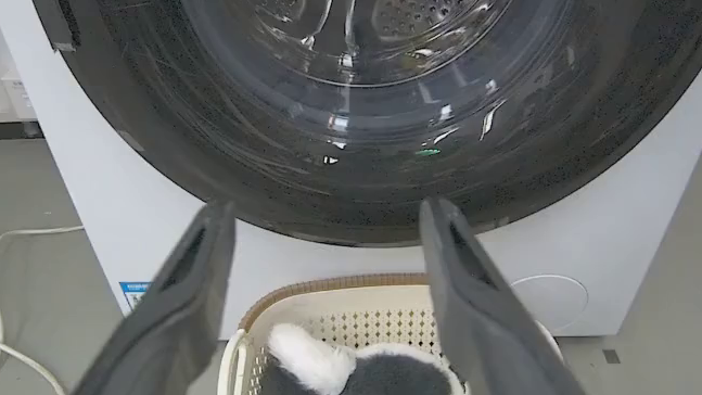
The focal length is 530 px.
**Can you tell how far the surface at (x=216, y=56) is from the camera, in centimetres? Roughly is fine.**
approximately 44 cm

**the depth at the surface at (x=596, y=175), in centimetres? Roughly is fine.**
approximately 44 cm

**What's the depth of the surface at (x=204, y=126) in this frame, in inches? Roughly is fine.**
approximately 17 in

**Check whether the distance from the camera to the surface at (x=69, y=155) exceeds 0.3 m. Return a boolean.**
true

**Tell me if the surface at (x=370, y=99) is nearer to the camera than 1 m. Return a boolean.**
true

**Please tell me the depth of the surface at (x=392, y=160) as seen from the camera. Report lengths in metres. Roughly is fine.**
approximately 0.46 m

